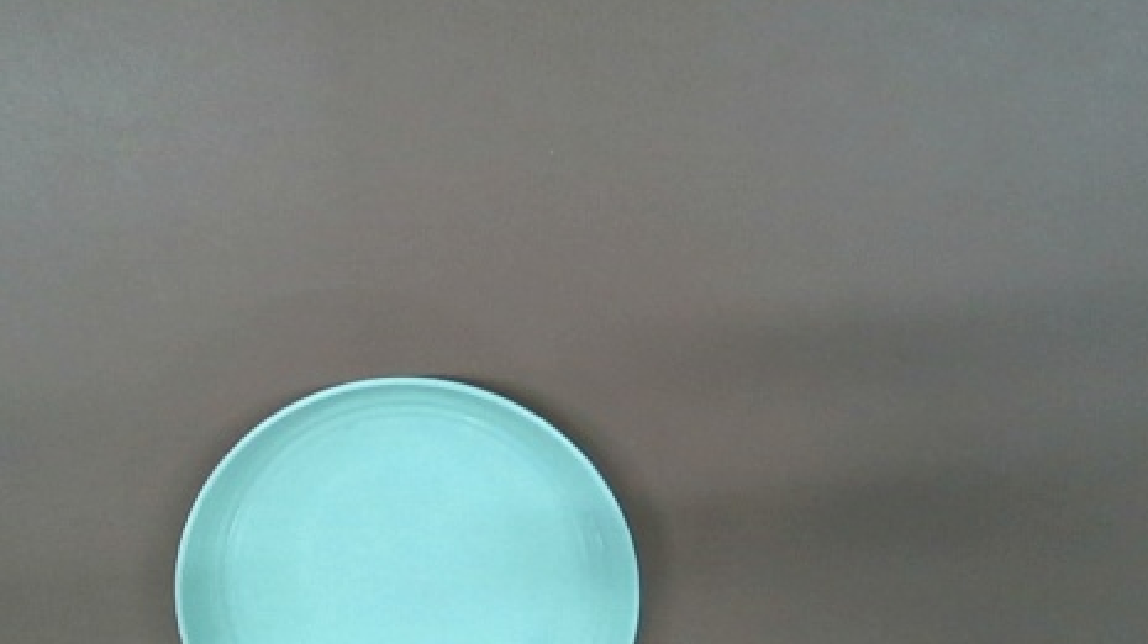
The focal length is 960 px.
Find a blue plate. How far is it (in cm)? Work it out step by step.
Location: (408, 590)
Edges: (176, 592), (638, 592)
Apparent size = 638 - 176 = 462 px
Actual size: about 19.8 cm
Distance = focal length * actual size / apparent size = 960 * 19.8 / 462 = 41.1 cm
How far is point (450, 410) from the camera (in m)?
0.41
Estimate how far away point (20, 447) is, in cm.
42.4
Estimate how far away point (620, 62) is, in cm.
38.1
